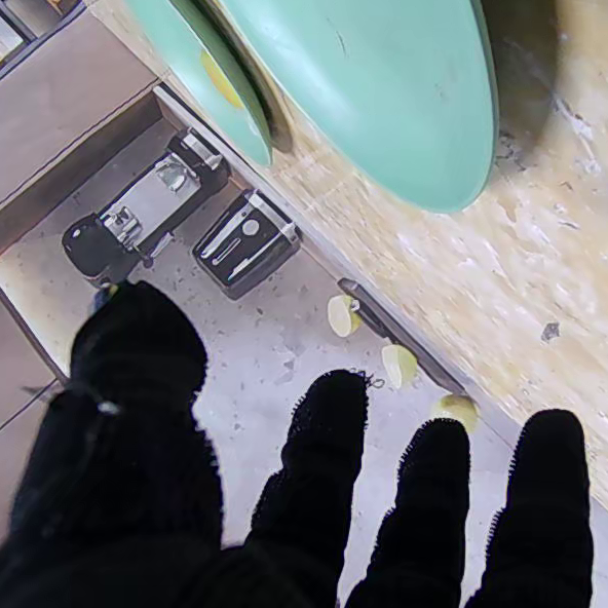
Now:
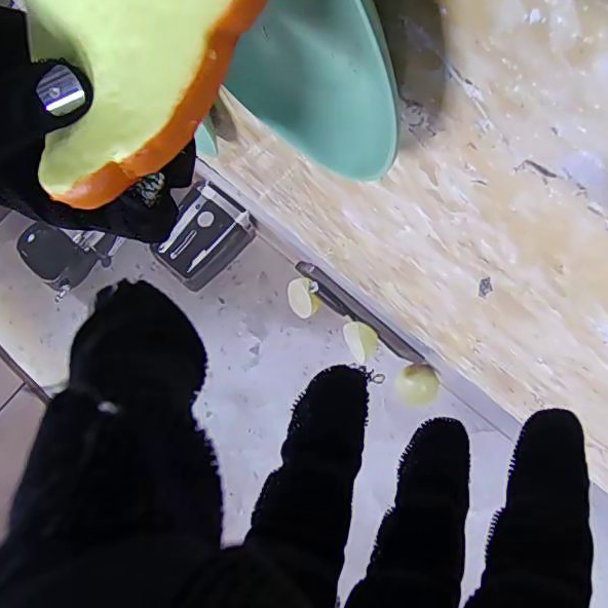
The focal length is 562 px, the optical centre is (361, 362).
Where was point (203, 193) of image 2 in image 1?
[251, 201]
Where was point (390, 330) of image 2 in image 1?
[431, 357]
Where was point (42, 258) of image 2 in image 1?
[85, 254]
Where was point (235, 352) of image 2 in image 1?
[269, 366]
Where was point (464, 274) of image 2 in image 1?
[528, 315]
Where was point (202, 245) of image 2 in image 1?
[245, 254]
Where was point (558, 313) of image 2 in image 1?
out of view
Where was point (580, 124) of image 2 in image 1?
out of view
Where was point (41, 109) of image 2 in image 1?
moved
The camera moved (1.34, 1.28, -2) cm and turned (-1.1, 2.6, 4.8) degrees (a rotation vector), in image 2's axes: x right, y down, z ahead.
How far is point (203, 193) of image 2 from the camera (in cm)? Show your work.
Match in image 1: (251, 201)
Lens distortion: small
Corrected for the turn = (251, 201) rotated by (1.1, -2.6, -4.8) degrees = (210, 199)
Disparity in x = 210 - 203 = 7 px, too small to triangulate
Estimated depth: about 66.2 cm
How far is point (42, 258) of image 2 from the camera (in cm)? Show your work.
Match in image 1: (85, 254)
Lens distortion: small
Corrected for the turn = (85, 254) rotated by (1.1, -2.6, -4.8) degrees = (43, 265)
Disparity in y = 265 - 258 = 7 px, too small to triangulate
Estimated depth: about 68.2 cm
